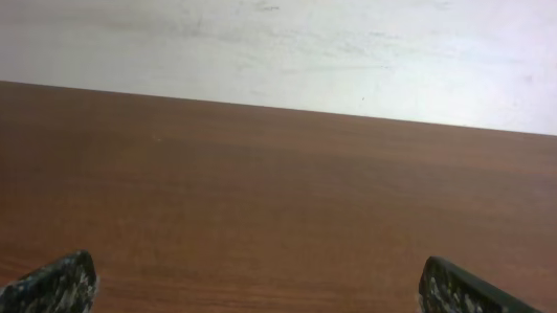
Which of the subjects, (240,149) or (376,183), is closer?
(376,183)

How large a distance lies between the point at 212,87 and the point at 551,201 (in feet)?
1.74

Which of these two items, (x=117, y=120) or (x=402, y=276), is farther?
(x=117, y=120)

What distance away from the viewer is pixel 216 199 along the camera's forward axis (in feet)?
1.26

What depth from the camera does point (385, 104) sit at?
61.6cm

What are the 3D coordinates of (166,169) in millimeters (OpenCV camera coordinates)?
(-141, 16, 423)

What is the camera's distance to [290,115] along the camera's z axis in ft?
1.96

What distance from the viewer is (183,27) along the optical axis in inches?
21.98

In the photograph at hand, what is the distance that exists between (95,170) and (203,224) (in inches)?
6.57

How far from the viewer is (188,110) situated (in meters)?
0.57

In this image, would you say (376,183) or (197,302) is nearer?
(197,302)

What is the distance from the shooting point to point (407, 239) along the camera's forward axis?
1.184 feet

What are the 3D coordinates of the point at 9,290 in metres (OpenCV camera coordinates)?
(-0.054, 0.027, 0.066)

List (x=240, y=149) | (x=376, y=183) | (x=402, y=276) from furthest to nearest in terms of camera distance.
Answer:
(x=240, y=149) → (x=376, y=183) → (x=402, y=276)

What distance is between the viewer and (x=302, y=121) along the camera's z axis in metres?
0.58

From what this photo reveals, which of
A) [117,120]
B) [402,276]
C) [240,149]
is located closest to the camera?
[402,276]

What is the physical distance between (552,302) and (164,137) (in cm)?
47.3

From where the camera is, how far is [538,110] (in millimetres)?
612

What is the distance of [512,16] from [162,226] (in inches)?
23.37

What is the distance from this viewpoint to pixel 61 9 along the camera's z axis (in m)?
0.55

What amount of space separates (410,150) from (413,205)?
0.476 feet

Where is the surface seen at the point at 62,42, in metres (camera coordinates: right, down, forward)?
(-0.382, -0.202, 0.578)

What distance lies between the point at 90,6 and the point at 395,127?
55.5 centimetres
